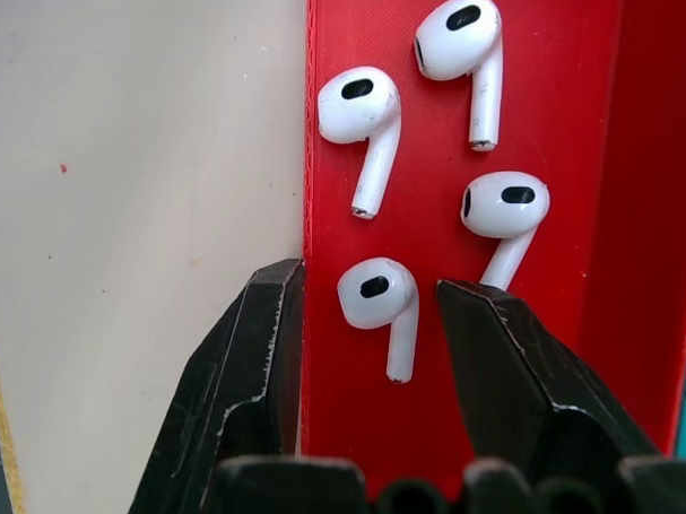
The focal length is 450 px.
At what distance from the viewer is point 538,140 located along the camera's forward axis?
108 millimetres

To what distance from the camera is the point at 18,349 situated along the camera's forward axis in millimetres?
119

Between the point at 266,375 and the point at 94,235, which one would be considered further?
the point at 94,235

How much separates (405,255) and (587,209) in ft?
0.154

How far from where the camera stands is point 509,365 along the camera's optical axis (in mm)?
69

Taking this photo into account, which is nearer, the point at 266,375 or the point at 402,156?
the point at 266,375

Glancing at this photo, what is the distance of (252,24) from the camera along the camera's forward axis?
0.108 m

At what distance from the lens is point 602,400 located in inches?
2.42

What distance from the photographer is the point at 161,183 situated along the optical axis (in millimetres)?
114

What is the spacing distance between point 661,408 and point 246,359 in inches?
3.37

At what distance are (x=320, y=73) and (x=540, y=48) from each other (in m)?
0.053

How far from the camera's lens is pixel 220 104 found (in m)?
0.111

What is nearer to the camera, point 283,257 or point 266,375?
point 266,375

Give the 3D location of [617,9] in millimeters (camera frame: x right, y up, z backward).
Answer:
(66, 59, -105)

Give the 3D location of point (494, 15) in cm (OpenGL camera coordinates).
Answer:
(3.3, 5.2, -9.5)

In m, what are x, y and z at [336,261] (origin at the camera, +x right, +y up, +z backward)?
(-0.002, -0.001, -0.111)

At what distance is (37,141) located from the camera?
0.112 meters

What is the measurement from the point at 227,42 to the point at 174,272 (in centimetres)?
6.0

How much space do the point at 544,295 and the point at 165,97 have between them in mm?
109

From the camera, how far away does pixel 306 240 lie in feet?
0.362

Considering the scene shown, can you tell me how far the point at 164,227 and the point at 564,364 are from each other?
0.319ft
